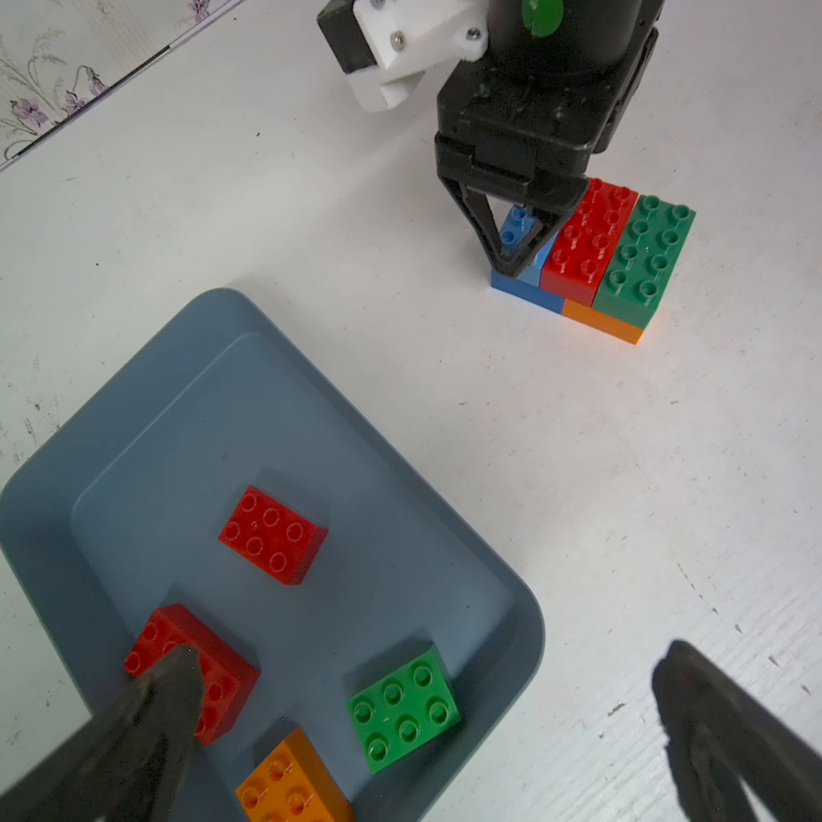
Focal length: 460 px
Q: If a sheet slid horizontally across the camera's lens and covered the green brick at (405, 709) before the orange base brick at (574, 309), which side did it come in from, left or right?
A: left
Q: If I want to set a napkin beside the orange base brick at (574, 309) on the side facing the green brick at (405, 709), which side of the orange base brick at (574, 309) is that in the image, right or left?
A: left
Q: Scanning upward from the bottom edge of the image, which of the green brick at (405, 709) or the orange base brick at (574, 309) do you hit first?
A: the green brick
